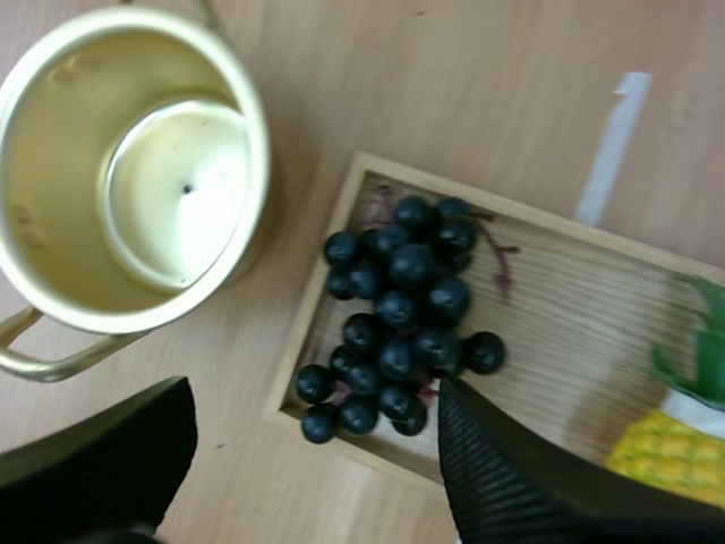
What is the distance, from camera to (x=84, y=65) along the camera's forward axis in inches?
9.42

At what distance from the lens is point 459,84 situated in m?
0.258

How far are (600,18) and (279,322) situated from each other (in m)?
0.257

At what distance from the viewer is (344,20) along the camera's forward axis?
27.3cm

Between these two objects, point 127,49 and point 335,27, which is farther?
point 335,27

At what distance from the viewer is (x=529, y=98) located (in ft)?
0.819

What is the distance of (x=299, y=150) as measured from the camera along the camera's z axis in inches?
10.94

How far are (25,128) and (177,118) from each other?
0.268 ft

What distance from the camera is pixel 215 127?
282mm

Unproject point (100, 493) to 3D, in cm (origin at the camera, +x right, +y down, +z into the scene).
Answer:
(-4.7, 3.8, 7.7)

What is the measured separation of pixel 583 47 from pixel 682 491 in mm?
226

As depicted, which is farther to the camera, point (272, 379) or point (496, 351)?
point (272, 379)

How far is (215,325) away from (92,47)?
17.0 cm

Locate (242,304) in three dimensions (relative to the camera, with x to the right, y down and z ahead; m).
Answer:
(-0.079, 0.018, 0.283)

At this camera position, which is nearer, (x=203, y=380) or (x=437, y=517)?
(x=437, y=517)

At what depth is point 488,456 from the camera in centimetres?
8.0

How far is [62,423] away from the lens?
0.308 metres

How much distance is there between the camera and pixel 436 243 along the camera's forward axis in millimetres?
212

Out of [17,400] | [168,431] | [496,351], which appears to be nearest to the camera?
[168,431]

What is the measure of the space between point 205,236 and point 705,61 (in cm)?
30.3

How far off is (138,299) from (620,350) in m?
0.272

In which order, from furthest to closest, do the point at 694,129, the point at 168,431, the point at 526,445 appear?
the point at 694,129
the point at 168,431
the point at 526,445

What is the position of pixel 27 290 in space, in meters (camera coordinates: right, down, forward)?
(-0.176, 0.007, 0.227)
